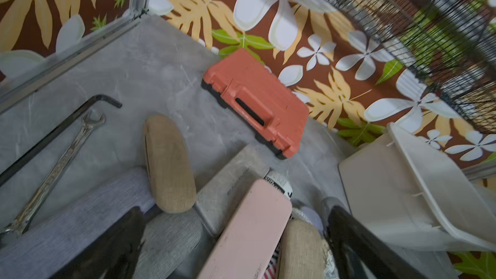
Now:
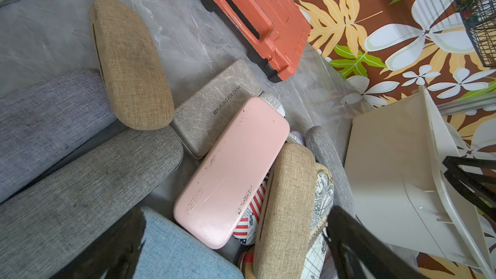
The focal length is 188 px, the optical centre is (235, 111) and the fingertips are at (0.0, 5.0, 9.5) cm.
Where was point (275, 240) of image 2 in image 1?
out of view
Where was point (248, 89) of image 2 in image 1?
[256, 170]
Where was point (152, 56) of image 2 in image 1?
[182, 153]
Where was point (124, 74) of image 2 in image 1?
[163, 170]
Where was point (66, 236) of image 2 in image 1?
out of view
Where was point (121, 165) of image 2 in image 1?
[156, 243]
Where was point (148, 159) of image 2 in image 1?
[176, 238]
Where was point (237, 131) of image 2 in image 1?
[245, 213]
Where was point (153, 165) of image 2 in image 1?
[179, 243]
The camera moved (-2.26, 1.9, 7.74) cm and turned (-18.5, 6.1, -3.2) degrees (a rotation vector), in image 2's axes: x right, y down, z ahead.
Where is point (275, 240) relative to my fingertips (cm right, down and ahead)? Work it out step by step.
Same point in image 1: out of view, so can't triangulate
Depth ≈ 20.8 cm
Right of the camera ≈ 4.5 cm
Down from the camera ≈ 13.4 cm
From the fingertips = (right, down, depth) - fingertips = (4.5, 13.4, 20.8) - (0.0, 5.0, 9.5) = (4.5, 8.4, 11.3) cm
Between the fingers? no
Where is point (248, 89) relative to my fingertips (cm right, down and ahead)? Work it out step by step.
Same point in image 1: (256, 170)
Lens distortion: small, but non-square pixels can throw off triangulation
Depth ≈ 29.9 cm
Right of the camera ≈ 2.1 cm
Down from the camera ≈ -3.3 cm
From the fingertips = (right, down, depth) - fingertips = (2.1, -3.3, 29.9) - (0.0, 5.0, 9.5) = (2.1, -8.3, 20.4) cm
Between the fingers? no
